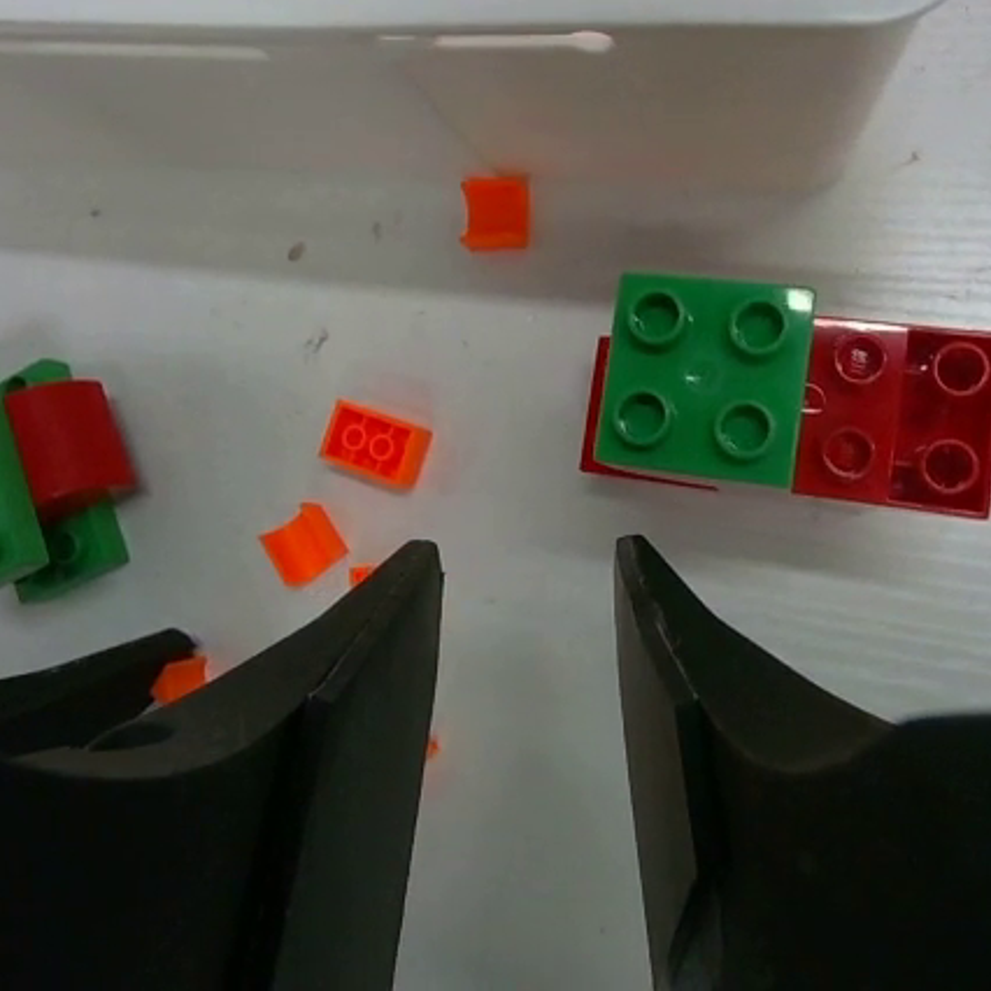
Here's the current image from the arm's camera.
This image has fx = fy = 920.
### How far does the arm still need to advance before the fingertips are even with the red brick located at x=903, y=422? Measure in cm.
2.0 cm

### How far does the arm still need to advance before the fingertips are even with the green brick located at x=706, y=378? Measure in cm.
1.8 cm

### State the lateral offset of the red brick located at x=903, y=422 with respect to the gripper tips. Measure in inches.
right by 2.5 in

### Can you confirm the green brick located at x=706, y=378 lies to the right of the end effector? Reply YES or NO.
YES

